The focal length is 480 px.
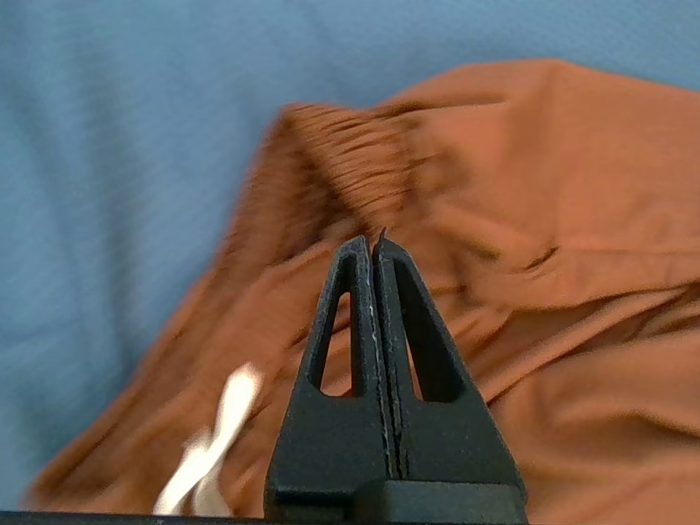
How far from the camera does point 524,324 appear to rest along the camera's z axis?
0.810ft

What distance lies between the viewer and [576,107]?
0.274 m

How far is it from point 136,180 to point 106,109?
45 millimetres

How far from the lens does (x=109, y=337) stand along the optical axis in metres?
0.214

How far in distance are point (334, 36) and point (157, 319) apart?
19.7cm

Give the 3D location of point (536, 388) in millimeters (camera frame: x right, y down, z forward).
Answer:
(90, 61, 233)

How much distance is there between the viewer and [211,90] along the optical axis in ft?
0.874

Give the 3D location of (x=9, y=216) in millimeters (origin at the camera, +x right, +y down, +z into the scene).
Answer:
(-166, -23, 222)

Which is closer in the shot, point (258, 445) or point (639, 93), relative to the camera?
point (258, 445)

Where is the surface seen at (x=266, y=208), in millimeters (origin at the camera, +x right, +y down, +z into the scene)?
(-40, -25, 224)

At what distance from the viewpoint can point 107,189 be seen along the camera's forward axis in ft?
0.775

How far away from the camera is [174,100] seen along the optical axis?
0.260m

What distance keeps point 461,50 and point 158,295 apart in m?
0.235

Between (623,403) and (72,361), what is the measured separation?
26.1 cm

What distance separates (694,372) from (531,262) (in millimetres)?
100

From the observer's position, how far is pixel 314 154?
0.222 meters

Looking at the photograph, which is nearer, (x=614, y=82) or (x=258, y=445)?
(x=258, y=445)

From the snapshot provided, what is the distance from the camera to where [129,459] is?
0.611 feet

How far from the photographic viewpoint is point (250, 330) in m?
0.203

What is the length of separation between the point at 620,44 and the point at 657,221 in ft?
0.457
